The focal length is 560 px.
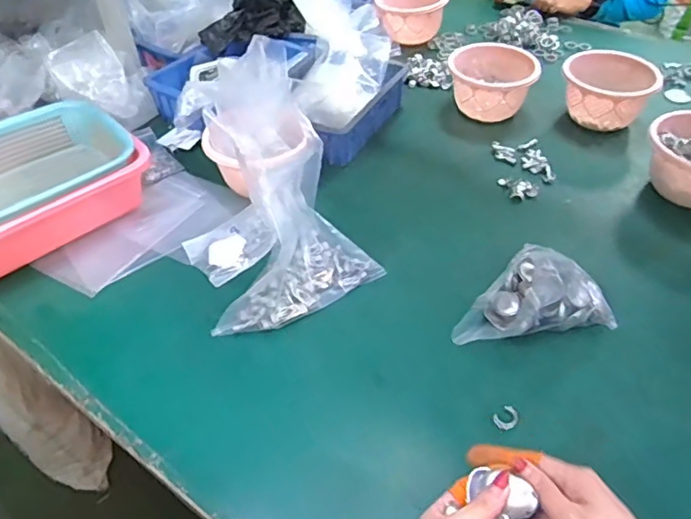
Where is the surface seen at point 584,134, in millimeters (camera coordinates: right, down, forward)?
(412, -216, 940)

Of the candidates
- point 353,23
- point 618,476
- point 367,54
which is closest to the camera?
point 618,476

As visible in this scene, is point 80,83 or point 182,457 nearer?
point 182,457

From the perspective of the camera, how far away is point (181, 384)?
603mm

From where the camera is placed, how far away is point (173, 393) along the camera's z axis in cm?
59.6

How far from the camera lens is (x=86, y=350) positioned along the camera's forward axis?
2.089 ft

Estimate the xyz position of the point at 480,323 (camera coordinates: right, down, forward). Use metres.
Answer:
(0.153, 0.070, 0.633)

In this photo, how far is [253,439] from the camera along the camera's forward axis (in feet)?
1.829

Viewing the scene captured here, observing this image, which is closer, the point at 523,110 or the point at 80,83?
the point at 80,83

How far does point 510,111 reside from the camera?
0.945 meters

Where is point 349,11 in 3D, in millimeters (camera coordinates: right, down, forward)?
(11, -535, 1177)

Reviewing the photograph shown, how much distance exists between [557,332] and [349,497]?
0.296 metres

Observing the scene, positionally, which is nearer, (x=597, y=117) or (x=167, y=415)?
(x=167, y=415)

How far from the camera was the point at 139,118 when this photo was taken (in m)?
0.930

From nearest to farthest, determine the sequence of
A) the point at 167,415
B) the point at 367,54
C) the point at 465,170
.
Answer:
the point at 167,415 < the point at 465,170 < the point at 367,54

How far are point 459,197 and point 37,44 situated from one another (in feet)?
6.775

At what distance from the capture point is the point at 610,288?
0.689 metres

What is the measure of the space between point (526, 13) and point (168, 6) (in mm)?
807

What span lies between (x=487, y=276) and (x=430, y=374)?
0.538 ft

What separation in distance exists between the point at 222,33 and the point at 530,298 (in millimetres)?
752

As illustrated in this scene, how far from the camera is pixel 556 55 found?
113.4 centimetres

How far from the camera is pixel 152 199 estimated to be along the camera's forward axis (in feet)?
2.663

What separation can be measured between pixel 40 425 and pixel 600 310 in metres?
1.057
